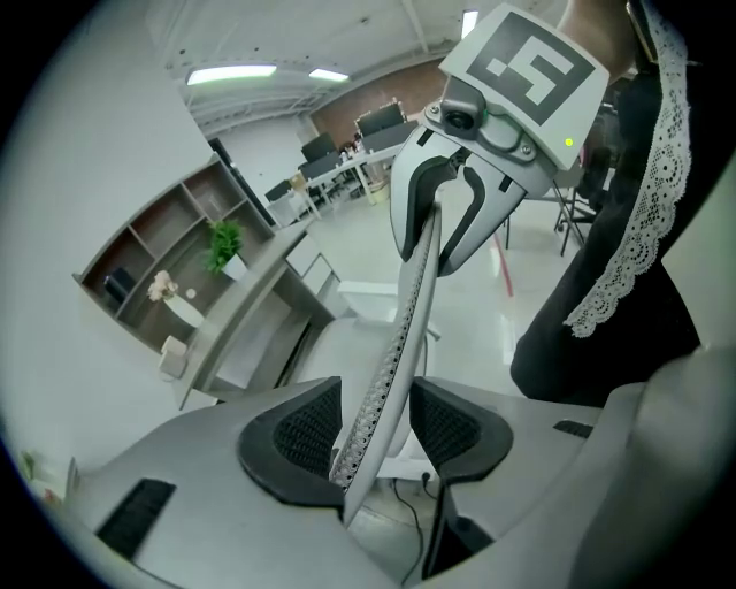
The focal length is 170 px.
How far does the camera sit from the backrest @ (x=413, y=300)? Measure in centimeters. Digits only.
9.7
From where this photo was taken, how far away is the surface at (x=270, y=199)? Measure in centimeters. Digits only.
330.4
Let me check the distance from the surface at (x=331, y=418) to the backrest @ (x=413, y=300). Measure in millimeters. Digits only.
89
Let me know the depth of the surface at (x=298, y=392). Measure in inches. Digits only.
3.2
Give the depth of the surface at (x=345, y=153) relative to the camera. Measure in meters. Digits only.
2.274
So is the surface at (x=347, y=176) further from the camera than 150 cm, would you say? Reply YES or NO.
YES.
